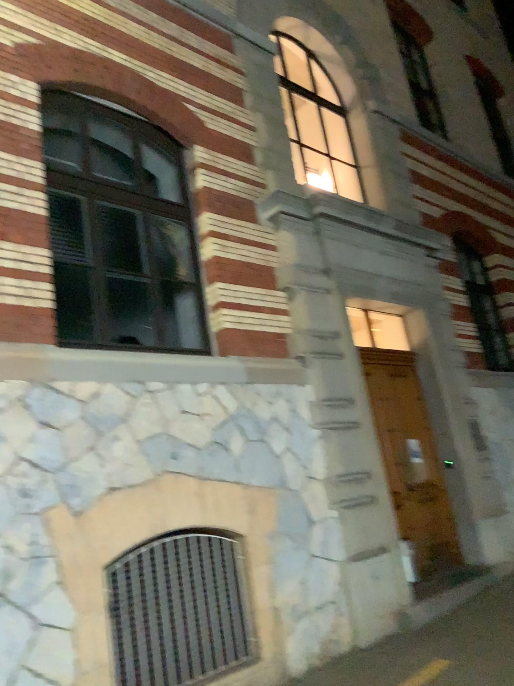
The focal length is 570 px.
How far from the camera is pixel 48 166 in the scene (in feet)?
15.3

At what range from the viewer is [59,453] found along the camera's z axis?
13.0 feet

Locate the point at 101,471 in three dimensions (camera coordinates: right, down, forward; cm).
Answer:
(-111, 98, 412)

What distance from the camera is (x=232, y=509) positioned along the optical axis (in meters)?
4.80

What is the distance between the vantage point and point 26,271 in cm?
432

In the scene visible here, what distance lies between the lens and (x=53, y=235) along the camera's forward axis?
14.9ft

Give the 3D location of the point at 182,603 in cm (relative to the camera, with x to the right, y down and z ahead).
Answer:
(-56, 201, 431)

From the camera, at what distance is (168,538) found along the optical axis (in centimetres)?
441

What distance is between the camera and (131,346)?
4.76m

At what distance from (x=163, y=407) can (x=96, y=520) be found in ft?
3.43

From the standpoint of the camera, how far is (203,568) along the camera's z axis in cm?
453

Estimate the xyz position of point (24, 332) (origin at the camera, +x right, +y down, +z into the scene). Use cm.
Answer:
(-168, -2, 416)

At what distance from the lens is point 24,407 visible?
3.88m

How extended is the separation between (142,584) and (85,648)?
0.62 meters
